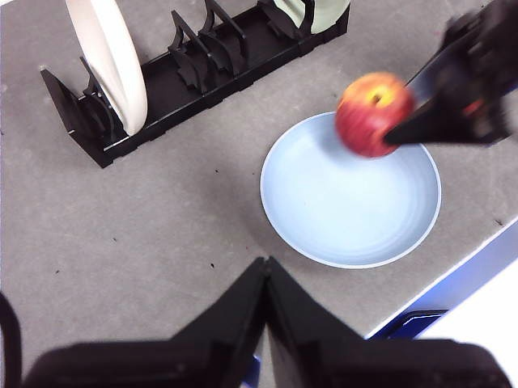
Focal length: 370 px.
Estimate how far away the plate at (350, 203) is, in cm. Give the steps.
True span ~ 20.0 cm
Opposite edges: (263, 163), (432, 227)
Apparent span = sqrt((432 - 263)**2 + (227 - 163)**2) = 181 px
Depth = focal length * true span / apparent span = 370 * 20.0 / 181 = 40.9 cm
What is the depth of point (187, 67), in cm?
52.3
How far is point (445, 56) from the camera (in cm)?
30.6
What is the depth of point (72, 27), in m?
0.624
